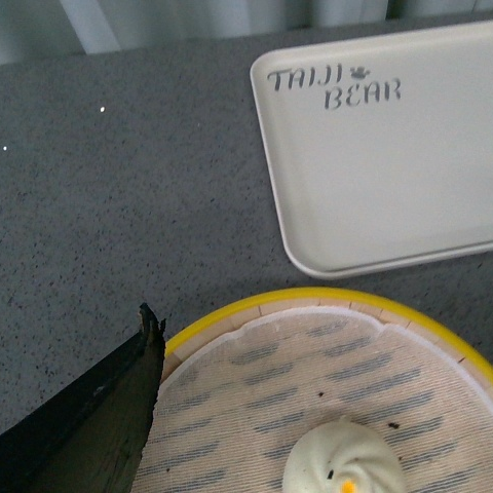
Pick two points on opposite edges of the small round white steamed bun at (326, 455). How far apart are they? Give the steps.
Actual size ≈ 5.0 cm
Endpoints: (290, 455), (394, 455)
Size in pixels = 394 − 290 = 104 px
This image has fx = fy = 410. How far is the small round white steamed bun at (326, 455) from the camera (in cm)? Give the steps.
Depth = focal length × actual size / size in pixels = 410 × 5.0 / 104 = 19.7 cm
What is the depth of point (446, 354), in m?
0.216
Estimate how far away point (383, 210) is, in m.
0.325
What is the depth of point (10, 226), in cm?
33.9
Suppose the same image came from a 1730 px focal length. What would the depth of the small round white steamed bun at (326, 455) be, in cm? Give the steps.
Depth = focal length × actual size / size in pixels = 1730 × 5.0 / 104 = 83.2 cm
